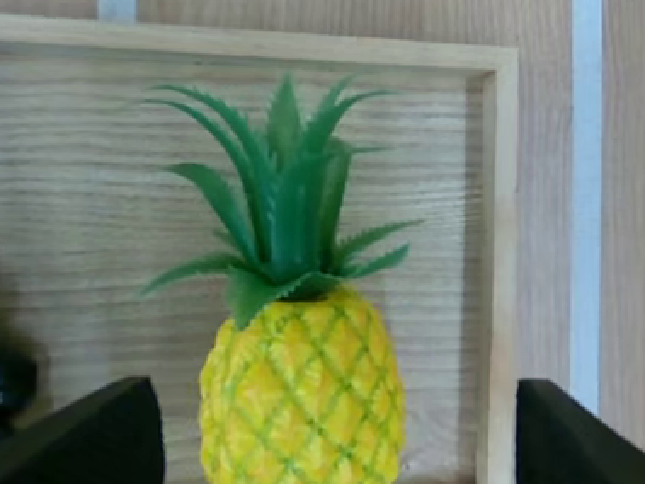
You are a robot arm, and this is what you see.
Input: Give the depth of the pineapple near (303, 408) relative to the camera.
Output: 170 millimeters
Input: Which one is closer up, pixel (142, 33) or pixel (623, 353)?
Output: pixel (142, 33)
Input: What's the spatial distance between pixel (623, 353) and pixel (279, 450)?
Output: 143 millimeters
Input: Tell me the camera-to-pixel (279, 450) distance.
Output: 171 millimeters
